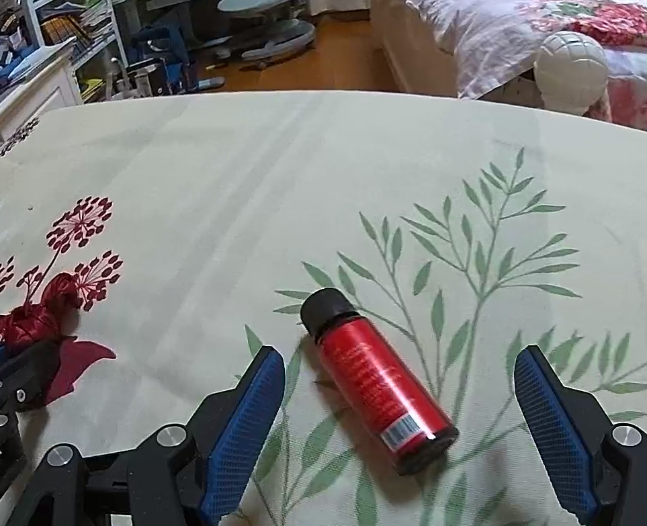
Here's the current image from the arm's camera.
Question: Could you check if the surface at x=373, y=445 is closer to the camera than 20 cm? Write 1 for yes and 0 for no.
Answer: 1

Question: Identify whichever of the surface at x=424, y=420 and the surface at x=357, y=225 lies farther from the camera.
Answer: In terms of distance to the camera, between the surface at x=424, y=420 and the surface at x=357, y=225 the larger belongs to the surface at x=357, y=225.

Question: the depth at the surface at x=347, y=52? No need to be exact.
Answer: Along the camera's viewing axis, the surface at x=347, y=52 is 204 cm out.

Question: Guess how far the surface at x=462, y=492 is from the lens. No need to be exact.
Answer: In camera coordinates, the surface at x=462, y=492 has a depth of 11 cm.

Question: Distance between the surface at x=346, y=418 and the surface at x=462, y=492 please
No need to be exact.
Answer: Taking depth into account, the surface at x=346, y=418 and the surface at x=462, y=492 are 5 cm apart.

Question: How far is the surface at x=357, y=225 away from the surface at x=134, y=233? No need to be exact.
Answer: The actual distance between the surface at x=357, y=225 and the surface at x=134, y=233 is close to 13 cm.

